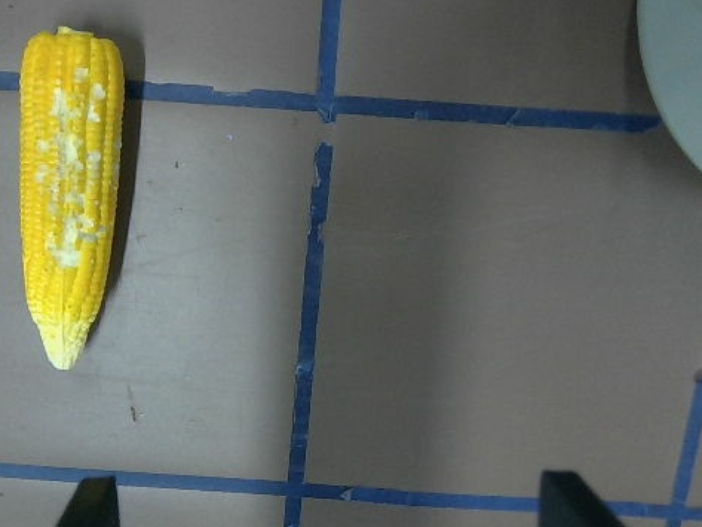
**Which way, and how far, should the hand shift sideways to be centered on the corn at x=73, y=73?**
left by 10.7cm

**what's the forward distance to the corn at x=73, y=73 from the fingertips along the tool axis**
approximately 18.2cm

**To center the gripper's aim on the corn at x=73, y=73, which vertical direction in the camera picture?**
up

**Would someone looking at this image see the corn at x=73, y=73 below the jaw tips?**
no

